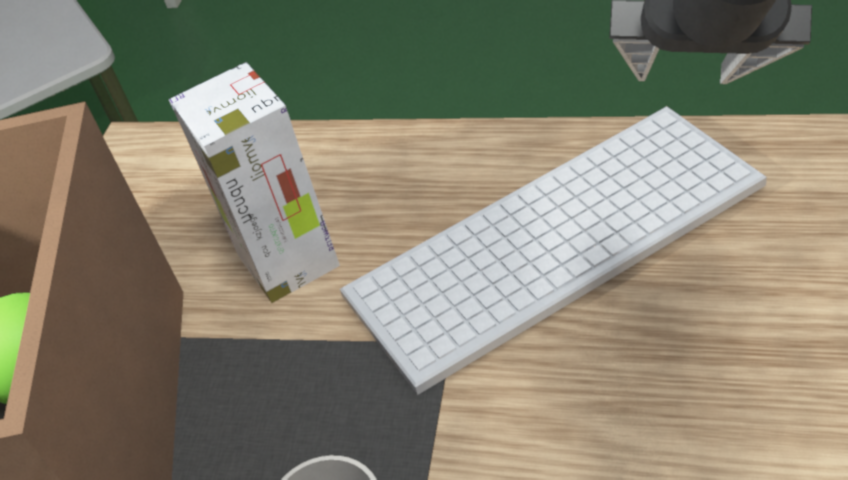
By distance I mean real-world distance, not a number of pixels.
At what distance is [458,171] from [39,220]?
379mm

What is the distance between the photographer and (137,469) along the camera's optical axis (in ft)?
2.357

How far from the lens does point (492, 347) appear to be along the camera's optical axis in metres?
0.815

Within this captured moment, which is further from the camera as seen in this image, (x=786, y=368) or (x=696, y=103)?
(x=696, y=103)

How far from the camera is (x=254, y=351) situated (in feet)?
2.826

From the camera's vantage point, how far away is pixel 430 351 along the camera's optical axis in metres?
0.811

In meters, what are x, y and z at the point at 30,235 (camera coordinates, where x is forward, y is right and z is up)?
(0.839, -0.323, 0.004)

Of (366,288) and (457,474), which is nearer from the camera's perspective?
(457,474)

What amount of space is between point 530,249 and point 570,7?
1941 millimetres

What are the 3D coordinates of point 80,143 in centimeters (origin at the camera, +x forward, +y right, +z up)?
(74.1, -24.9, 7.0)

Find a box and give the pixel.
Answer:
(257,179)

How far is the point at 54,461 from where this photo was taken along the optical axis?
59.0 centimetres

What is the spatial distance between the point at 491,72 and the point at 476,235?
1711 mm

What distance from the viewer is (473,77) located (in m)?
2.545

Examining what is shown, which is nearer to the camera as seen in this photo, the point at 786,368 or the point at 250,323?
the point at 786,368

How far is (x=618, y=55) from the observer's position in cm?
250.6

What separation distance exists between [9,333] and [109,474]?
123 millimetres

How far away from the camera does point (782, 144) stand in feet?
3.044
